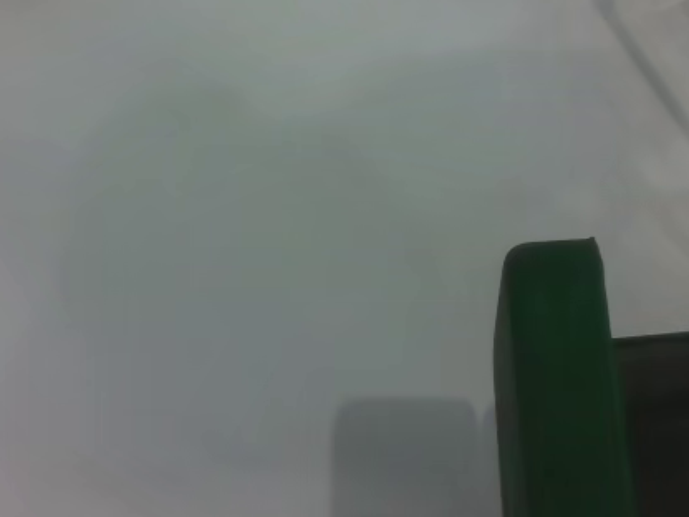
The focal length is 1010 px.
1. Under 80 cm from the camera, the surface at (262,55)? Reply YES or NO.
YES.
